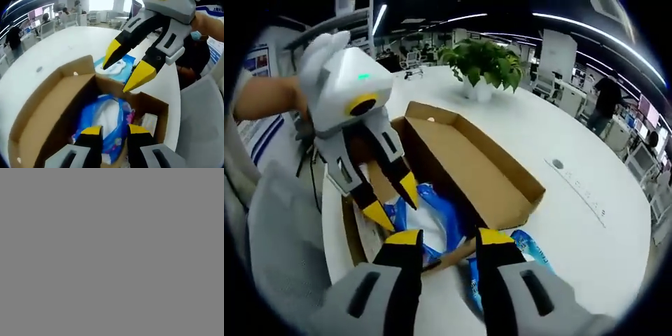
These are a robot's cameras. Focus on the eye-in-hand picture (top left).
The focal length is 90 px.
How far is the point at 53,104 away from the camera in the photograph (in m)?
0.14

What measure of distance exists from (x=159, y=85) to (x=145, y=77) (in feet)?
0.76

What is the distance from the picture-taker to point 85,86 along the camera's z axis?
5.68 inches

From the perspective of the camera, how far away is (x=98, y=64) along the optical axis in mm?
260

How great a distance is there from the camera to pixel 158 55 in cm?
8.1

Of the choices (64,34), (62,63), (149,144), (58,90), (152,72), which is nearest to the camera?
(149,144)

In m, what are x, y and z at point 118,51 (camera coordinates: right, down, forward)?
(0.009, -0.048, 0.119)

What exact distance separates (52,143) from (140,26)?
0.22 metres

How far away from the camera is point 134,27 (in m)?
0.10

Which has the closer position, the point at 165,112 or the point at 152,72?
the point at 152,72

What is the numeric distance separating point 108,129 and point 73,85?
10.9 centimetres

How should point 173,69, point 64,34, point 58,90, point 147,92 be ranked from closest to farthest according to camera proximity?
point 58,90
point 147,92
point 173,69
point 64,34

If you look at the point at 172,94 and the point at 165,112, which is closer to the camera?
the point at 165,112

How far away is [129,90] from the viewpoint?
4.23 inches

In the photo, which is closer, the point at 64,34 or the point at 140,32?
the point at 140,32

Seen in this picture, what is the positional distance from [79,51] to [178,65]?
862mm

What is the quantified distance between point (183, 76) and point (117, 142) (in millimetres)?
848

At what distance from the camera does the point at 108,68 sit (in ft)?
0.81

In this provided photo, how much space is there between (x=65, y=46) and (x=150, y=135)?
557 millimetres

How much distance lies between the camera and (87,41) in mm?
465

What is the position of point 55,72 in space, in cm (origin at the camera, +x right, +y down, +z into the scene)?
(-17.7, -3.8, 22.3)

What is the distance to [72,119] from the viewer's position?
132mm

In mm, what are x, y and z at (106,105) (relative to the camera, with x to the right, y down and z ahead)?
(-11, 42, 165)
